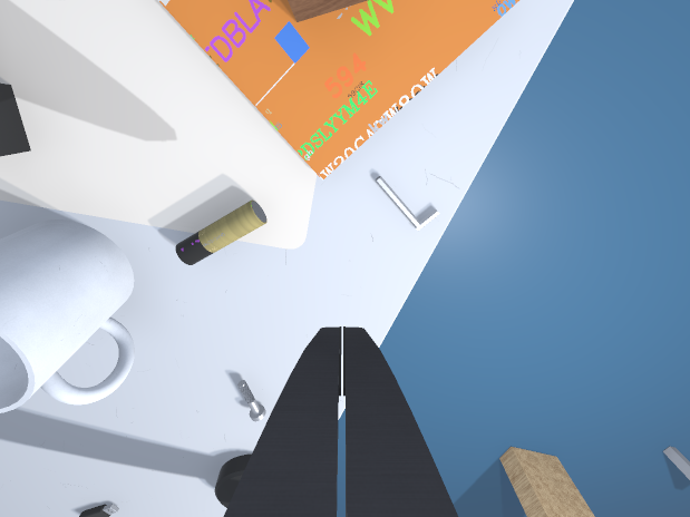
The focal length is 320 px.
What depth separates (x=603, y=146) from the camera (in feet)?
3.311

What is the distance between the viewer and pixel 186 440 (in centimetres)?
33.8

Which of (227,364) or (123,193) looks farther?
(227,364)

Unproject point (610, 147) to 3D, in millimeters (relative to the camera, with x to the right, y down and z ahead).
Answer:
(839, -349, 1012)

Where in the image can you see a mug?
(51,311)

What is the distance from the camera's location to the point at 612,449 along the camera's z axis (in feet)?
5.794

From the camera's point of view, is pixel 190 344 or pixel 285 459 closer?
pixel 285 459

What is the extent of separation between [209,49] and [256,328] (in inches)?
7.94

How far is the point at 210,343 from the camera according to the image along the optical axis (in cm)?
27.9

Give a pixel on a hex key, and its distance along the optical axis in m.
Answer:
[404,207], 0.226 m

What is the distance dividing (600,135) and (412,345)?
977 mm

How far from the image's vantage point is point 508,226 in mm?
1119

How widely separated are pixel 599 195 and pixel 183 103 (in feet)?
4.311

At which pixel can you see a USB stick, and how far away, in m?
(98, 513), 0.377 m

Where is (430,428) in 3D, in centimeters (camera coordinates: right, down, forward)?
(43.5, 87.0, 160.8)

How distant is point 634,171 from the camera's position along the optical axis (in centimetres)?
105.0

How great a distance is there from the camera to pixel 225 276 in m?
0.250

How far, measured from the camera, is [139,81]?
18.7 cm

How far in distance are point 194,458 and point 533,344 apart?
1.433m

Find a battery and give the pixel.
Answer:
[221, 233]

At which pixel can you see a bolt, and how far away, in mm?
[252,401], 300 mm

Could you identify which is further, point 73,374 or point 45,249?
point 73,374
